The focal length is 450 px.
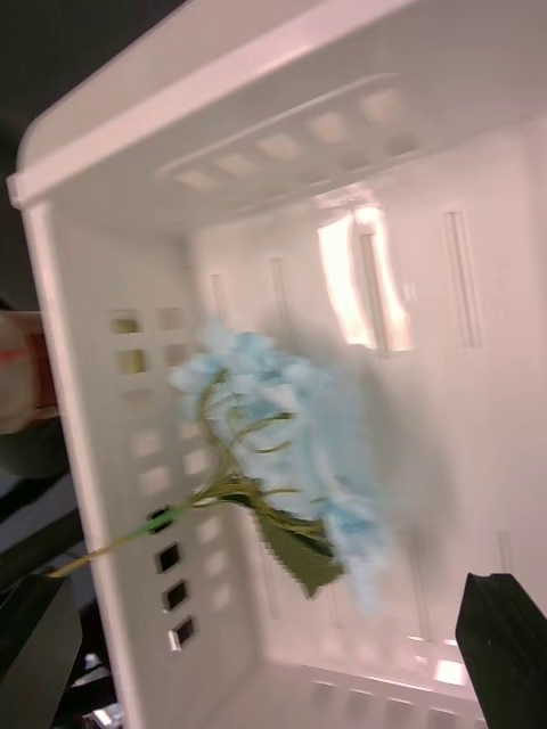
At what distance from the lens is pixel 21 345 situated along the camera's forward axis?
0.285m

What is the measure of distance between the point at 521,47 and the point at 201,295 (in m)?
0.222

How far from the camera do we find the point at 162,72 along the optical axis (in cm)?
32.6

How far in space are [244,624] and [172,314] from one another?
232 mm

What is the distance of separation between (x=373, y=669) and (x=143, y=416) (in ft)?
0.737

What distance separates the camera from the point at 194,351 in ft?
1.044

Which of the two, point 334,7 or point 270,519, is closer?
point 334,7

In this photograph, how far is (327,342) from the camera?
285 millimetres

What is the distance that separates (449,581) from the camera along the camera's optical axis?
26.6 centimetres

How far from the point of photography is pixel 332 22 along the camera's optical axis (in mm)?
153

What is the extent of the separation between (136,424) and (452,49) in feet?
0.781

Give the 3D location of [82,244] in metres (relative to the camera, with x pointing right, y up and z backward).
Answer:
(-0.106, 0.068, -0.250)

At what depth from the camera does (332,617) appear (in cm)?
30.5

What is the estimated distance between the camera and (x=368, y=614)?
0.908 feet

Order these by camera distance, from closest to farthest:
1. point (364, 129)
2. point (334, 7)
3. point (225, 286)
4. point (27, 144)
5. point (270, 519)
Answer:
point (334, 7)
point (364, 129)
point (270, 519)
point (225, 286)
point (27, 144)

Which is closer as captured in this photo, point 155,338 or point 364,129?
point 364,129

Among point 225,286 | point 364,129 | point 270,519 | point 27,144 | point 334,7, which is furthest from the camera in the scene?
point 27,144

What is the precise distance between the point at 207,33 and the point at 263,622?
1.391ft

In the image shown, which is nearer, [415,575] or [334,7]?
[334,7]

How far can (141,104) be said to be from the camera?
19.2 centimetres

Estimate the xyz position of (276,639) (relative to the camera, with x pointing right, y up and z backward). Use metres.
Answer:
(0.004, -0.202, -0.325)

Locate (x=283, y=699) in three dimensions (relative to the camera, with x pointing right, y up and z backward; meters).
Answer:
(0.008, -0.219, -0.288)

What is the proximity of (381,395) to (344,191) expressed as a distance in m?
0.124
